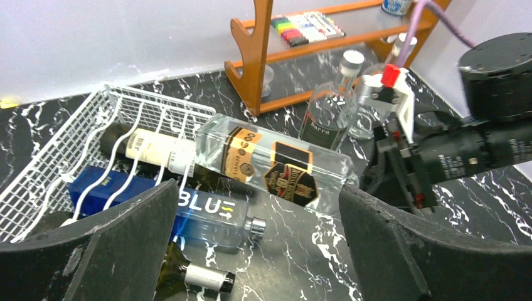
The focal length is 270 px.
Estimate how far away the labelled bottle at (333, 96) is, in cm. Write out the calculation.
Real size ~ 6.7 cm
Endpoints: (314, 90), (350, 102)
Size in the image = sqrt((350 - 314)**2 + (102 - 90)**2) = 38 px
Depth = focal length * real size / size in the image = 270 * 6.7 / 38 = 47.6 cm
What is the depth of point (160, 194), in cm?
12.4
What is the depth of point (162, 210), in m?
0.13
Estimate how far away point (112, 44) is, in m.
0.60
